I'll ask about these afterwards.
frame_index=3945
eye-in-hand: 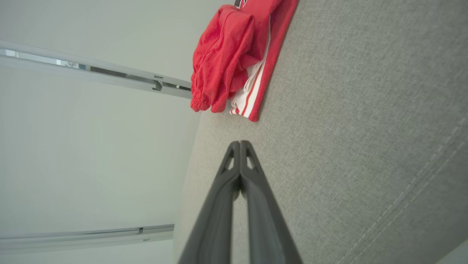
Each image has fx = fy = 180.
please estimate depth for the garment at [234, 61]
Estimated at 22.7 cm.
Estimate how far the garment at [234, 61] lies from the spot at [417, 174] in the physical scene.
That's roughly 20.2 cm.
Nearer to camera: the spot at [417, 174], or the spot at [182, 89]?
The closer one is the spot at [417, 174].
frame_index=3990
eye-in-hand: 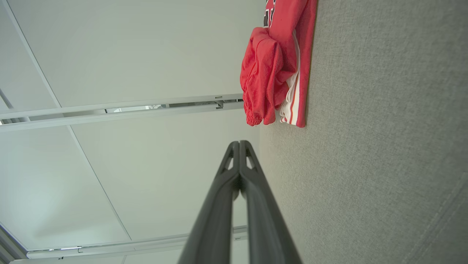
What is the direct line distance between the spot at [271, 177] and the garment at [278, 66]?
Roughly 24.3 cm.
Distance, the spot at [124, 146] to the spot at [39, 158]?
Somewhere around 39.5 cm.
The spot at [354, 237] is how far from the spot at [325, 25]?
Estimated: 24.0 cm.
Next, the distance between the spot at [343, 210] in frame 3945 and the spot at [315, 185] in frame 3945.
About 2.9 cm apart.
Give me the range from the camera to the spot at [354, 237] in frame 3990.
19.6 cm, roughly.
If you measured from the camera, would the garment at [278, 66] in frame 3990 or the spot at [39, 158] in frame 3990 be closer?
The garment at [278, 66] in frame 3990, I think.
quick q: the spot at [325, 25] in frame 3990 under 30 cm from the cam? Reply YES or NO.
YES.
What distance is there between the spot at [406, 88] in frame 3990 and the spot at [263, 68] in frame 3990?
My estimate is 15.9 cm.
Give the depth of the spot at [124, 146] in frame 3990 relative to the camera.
About 82.9 cm from the camera.
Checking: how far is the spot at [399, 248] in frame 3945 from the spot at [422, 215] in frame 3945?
I get 3.1 cm.
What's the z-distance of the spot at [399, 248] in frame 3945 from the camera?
It's roughly 12.6 cm from the lens.
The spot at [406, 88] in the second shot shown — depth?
About 13.1 cm.
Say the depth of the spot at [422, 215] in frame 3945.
It's about 11.6 cm away.
